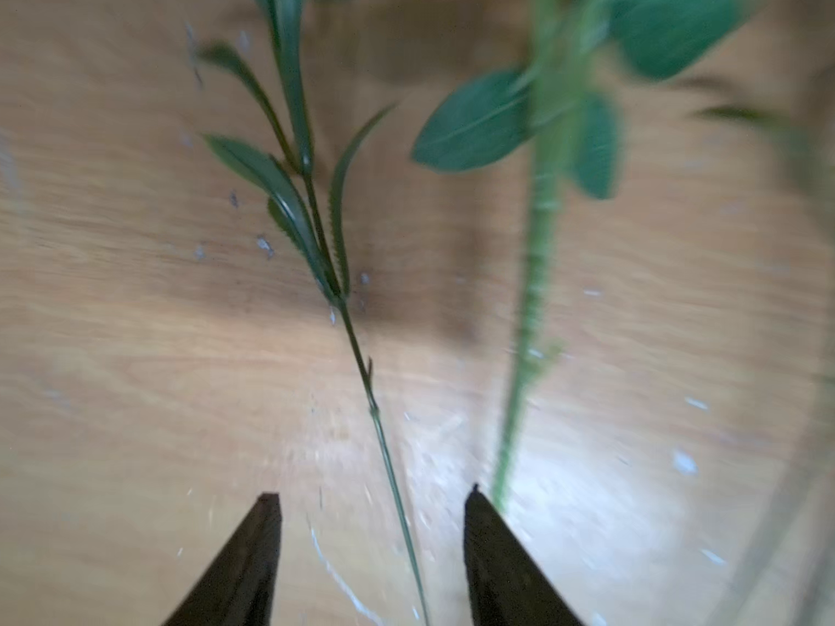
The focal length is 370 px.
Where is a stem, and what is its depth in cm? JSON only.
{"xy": [364, 371], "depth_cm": 13.6}
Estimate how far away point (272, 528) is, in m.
0.084
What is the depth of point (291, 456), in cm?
14.7
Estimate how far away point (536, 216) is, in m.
0.119
